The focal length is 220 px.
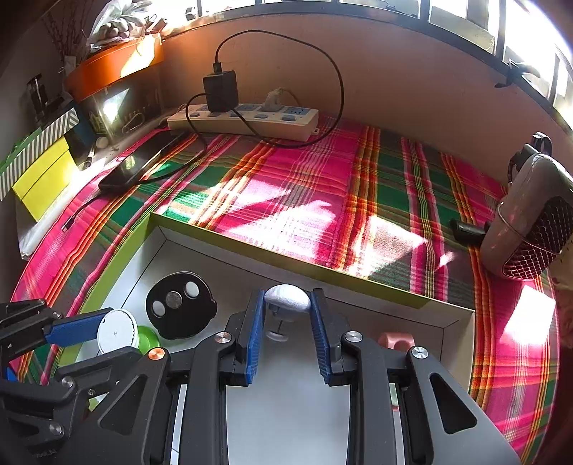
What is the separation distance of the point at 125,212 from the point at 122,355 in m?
0.182

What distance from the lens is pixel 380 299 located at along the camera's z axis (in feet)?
0.403

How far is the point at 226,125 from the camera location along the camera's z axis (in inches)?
11.33

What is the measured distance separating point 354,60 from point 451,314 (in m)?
0.361

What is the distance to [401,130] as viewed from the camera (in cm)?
30.7

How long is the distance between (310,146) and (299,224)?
137mm

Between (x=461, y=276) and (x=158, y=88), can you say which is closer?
(x=461, y=276)

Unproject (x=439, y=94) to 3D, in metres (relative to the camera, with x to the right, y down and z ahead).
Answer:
(0.244, -0.228, 0.224)

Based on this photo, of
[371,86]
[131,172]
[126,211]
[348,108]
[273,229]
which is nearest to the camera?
[273,229]

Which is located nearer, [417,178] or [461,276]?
[461,276]

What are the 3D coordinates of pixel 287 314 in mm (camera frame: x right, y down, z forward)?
(1, 39, 110)

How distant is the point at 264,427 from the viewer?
9.3 cm

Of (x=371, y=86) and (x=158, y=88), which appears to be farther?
(x=158, y=88)

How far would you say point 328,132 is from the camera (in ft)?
0.966

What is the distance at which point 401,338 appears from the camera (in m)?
0.104

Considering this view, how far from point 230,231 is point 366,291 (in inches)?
4.62

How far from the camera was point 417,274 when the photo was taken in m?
0.155

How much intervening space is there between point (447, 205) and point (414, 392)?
0.768ft

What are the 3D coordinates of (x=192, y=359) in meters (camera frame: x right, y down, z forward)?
(-0.035, 0.045, 0.069)

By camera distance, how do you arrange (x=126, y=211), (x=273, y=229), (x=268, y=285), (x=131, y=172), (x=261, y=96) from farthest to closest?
(x=261, y=96), (x=131, y=172), (x=126, y=211), (x=273, y=229), (x=268, y=285)

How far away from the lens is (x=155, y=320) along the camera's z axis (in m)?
0.115

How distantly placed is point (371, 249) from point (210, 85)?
1.048 feet

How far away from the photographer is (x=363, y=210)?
194 millimetres
